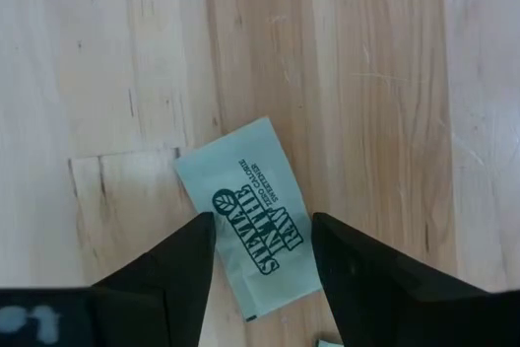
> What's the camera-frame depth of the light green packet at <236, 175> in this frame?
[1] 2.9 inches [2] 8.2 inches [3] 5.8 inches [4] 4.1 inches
4
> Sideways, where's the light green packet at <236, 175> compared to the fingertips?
Left: 0.4 inches.
